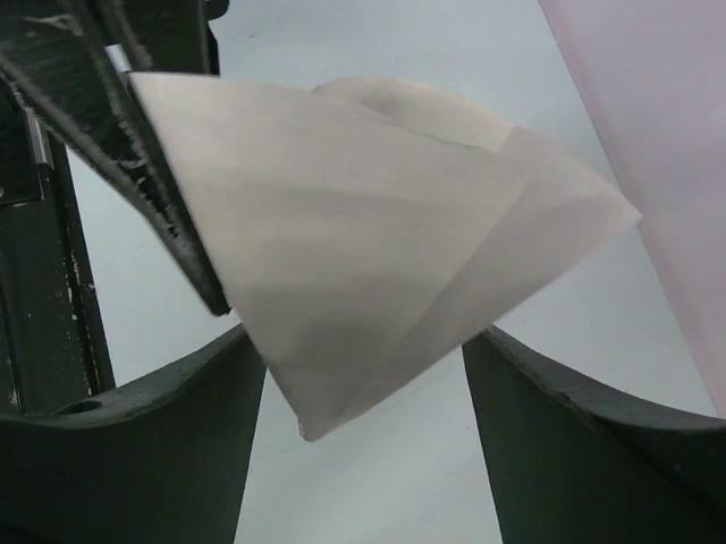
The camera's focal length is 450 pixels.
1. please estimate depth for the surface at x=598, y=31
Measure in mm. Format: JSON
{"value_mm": 623}
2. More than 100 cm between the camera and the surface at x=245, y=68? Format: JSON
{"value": false}
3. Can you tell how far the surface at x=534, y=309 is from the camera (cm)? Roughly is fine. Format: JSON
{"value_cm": 57}
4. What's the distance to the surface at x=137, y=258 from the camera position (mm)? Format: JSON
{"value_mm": 479}
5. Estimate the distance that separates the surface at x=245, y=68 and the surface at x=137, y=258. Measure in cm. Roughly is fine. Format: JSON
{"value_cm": 27}
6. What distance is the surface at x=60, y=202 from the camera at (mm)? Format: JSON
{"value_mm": 474}
